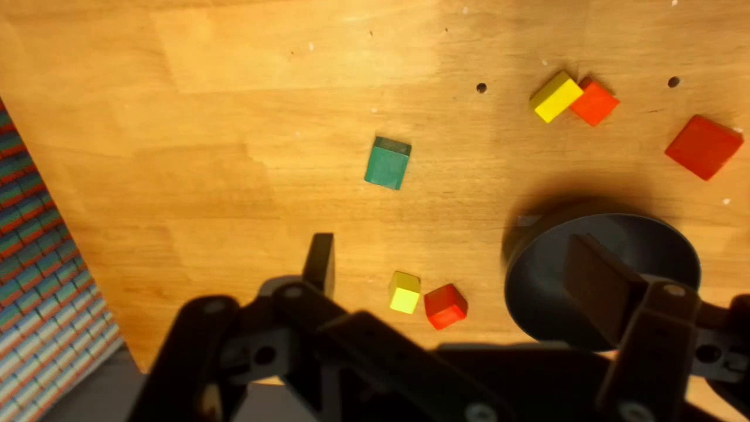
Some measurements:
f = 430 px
I need the actual distance from the green block at <388, 163> to the pale yellow block at <404, 291>, not the on-screen one. [centimetres]
Answer: Looks like 15.9 cm.
Test: the green block at <388, 163> width greater than 8.4 cm?
Answer: no
To grasp the red block at <445, 306>, what opening width is needed? [centimetres]
Answer: I'd say 4.9 cm.
